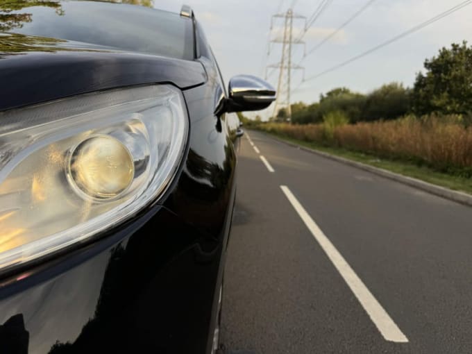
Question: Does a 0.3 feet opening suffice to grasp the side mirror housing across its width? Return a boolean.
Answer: False

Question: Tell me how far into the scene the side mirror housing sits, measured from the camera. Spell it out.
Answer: Eight feet

